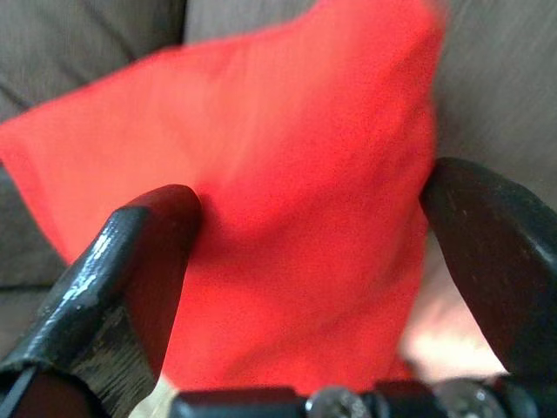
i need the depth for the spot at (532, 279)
About 61 millimetres from the camera.
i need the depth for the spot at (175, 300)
About 80 millimetres from the camera.
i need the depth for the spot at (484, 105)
About 103 millimetres from the camera.
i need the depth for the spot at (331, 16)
About 82 millimetres from the camera.
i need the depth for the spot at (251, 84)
About 97 millimetres from the camera.
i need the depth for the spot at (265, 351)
About 105 millimetres from the camera.
